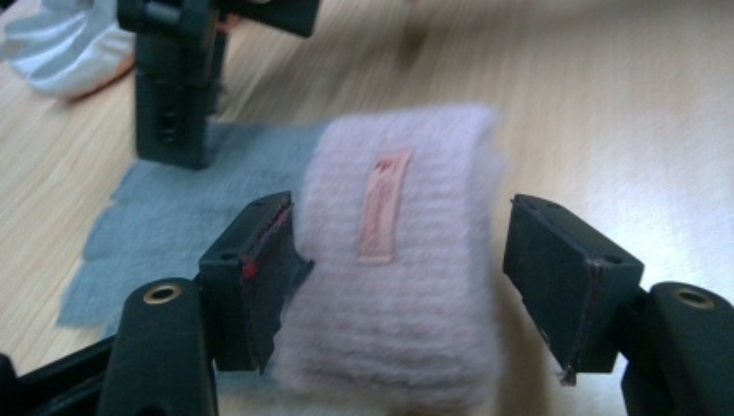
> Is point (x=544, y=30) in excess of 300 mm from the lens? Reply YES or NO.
NO
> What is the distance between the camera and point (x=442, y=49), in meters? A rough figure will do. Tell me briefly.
Point (x=442, y=49) has a depth from the camera of 0.17 m.
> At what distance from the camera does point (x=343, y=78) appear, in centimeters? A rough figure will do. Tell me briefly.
Along the camera's viewing axis, point (x=343, y=78) is 18 cm out.
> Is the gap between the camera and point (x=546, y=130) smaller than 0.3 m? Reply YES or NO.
YES
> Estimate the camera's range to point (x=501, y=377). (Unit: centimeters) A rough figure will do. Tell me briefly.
The distance from the camera to point (x=501, y=377) is 10 cm.
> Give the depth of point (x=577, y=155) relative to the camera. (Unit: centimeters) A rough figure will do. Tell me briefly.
From the viewpoint of this photo, point (x=577, y=155) is 13 cm away.
